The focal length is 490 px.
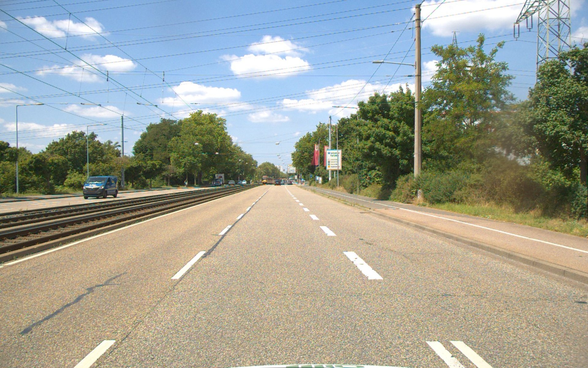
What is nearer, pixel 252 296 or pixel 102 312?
pixel 102 312

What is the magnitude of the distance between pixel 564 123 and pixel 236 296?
1272 centimetres

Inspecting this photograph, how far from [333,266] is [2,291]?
5.20 metres

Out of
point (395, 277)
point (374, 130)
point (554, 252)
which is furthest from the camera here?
point (374, 130)

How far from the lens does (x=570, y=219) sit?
15802 mm

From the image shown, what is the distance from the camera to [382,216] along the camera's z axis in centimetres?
2219

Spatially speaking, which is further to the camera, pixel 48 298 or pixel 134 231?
pixel 134 231

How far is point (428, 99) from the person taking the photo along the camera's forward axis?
91.6ft

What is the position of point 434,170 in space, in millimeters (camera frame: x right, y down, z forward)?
(8060, -579, 29474)

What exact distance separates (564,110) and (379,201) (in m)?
17.5

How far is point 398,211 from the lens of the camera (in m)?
23.3

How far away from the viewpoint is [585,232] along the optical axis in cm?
1284

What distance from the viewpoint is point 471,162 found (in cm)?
2620

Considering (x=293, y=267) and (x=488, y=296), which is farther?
(x=293, y=267)

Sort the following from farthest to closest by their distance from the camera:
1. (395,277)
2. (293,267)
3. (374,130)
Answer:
(374,130) > (293,267) > (395,277)

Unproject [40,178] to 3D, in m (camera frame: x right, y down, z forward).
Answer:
(-29.70, -0.29, 56.77)

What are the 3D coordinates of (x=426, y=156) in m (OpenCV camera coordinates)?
(9.69, -1.77, 37.57)

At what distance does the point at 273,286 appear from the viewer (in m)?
7.20

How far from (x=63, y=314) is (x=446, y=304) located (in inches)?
181

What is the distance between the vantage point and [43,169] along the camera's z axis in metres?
54.0

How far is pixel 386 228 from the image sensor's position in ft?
53.8

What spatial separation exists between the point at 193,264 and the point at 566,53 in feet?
45.4

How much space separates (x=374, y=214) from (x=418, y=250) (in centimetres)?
1228
